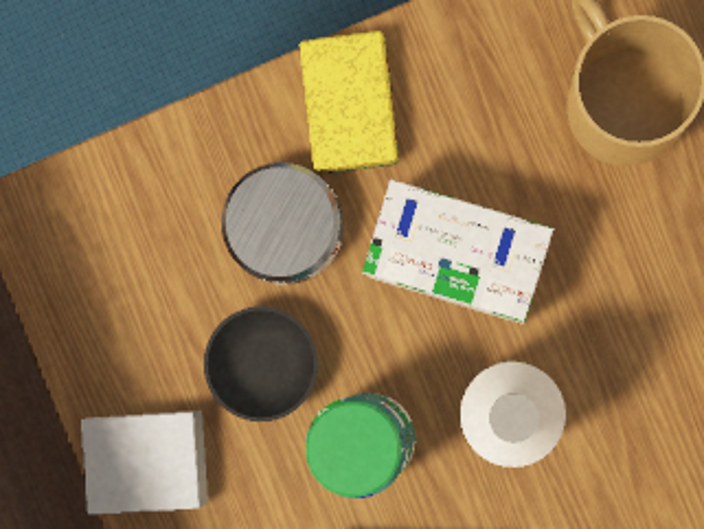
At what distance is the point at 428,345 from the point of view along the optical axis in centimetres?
98.6

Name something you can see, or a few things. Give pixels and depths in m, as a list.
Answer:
- mug [632,84]: 0.979 m

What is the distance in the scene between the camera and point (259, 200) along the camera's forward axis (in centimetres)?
97.1

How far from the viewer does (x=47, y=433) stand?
114.9 centimetres

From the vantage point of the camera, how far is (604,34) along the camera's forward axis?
902 millimetres

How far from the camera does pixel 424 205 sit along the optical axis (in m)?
0.924

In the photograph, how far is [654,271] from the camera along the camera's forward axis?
3.190ft
